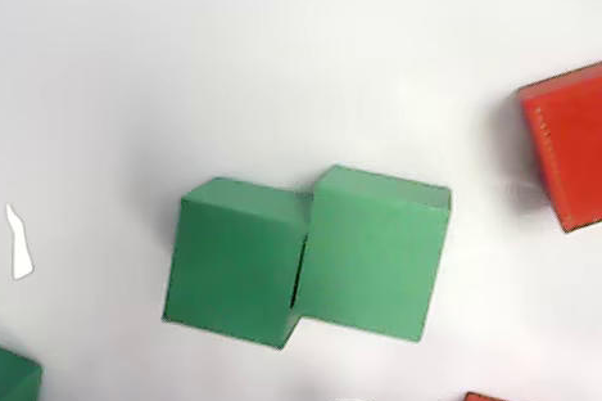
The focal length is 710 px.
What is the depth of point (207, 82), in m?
0.12
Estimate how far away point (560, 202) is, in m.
0.09
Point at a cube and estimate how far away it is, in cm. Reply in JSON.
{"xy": [378, 229], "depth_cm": 10.2}
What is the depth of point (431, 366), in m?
0.12
